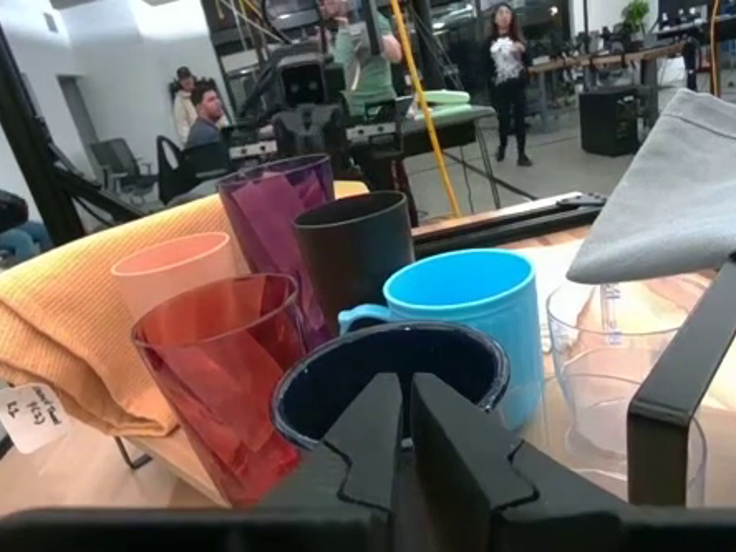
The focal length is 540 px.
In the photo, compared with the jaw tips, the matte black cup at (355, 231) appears higher.
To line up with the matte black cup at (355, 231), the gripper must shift left.
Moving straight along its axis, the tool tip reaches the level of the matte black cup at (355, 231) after 22 cm.
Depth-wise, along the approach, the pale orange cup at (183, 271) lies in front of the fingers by 21 cm.
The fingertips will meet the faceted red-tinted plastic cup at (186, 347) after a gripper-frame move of 9 cm to the left, 5 cm down and 13 cm forward.
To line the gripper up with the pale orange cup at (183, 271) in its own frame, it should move 12 cm to the left and 4 cm down.
